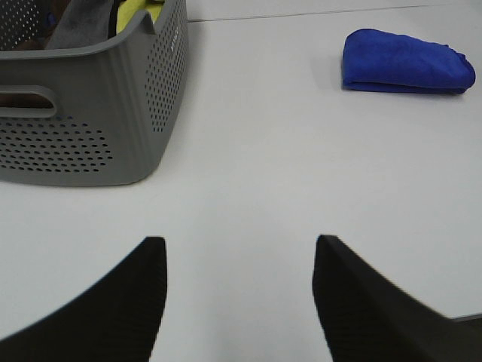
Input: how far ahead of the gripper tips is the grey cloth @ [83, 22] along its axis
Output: Roughly 0.380m.
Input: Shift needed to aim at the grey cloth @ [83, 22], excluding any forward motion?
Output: 0.181m to the left and 0.071m up to line up with the grey cloth @ [83, 22].
